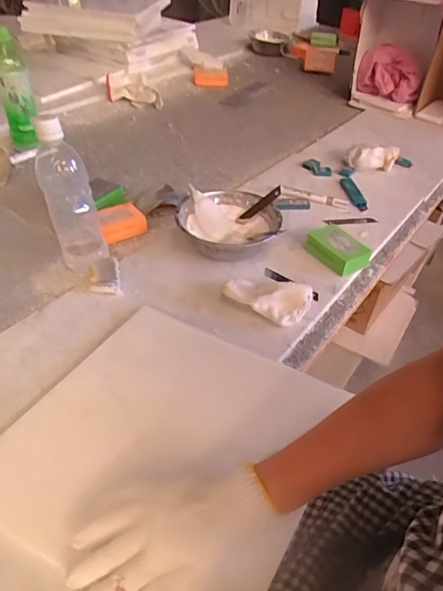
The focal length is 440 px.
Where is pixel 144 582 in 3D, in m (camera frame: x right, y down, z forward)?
(-0.060, 0.226, 0.328)

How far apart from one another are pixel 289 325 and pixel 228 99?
35.31 inches

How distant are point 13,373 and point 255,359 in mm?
281

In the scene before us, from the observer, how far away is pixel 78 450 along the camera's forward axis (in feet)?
1.458

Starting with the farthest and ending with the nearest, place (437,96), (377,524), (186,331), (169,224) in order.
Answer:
1. (437,96)
2. (169,224)
3. (186,331)
4. (377,524)

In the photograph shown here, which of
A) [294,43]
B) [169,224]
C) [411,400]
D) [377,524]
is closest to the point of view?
[411,400]

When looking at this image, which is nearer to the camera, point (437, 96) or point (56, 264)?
point (56, 264)

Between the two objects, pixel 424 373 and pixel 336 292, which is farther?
pixel 336 292

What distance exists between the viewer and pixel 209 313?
0.619 m

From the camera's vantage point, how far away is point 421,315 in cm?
186.9

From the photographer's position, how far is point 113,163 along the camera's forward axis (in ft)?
3.147

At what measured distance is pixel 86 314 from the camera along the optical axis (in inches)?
24.07

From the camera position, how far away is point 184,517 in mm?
349

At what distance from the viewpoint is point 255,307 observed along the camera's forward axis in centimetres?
60.3

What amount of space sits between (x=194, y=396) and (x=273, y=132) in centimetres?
82.1

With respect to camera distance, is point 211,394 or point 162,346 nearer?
point 211,394

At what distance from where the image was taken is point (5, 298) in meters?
0.649

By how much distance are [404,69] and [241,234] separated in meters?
0.838

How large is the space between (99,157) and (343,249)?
553 millimetres

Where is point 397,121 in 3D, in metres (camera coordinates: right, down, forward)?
(0.476, -0.458, 1.230)

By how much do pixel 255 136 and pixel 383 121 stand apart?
377 mm

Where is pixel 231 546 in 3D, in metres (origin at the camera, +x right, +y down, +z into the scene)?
(0.008, 0.207, 0.340)

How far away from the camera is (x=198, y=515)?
34.9cm
